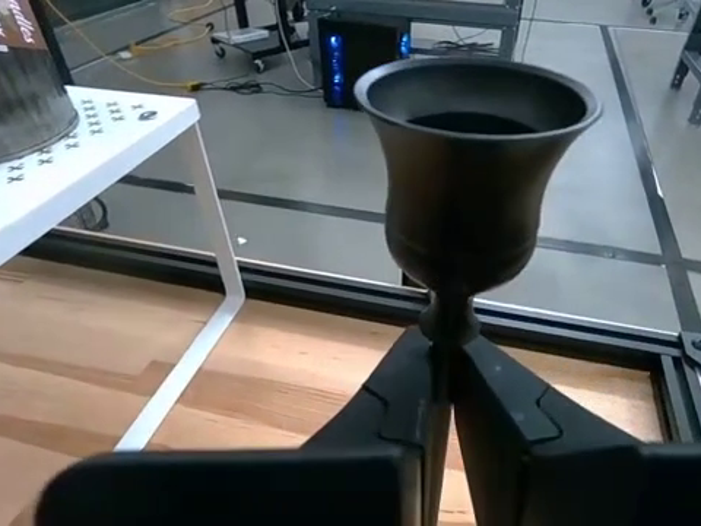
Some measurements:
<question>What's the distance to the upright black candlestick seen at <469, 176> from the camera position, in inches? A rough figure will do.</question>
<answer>Depth: 3 inches.</answer>
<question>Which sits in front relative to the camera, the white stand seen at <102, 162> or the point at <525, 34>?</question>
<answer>The white stand seen at <102, 162> is closest.</answer>
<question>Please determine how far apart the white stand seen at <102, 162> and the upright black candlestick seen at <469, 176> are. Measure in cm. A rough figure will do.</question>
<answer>Around 20 centimeters.</answer>
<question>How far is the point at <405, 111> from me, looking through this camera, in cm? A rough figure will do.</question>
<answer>Roughly 9 centimeters from the viewpoint.</answer>
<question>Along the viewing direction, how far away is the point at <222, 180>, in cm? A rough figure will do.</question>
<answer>Looks like 228 centimeters.</answer>
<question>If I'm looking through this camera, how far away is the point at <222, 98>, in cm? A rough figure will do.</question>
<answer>The depth is 310 centimeters.</answer>
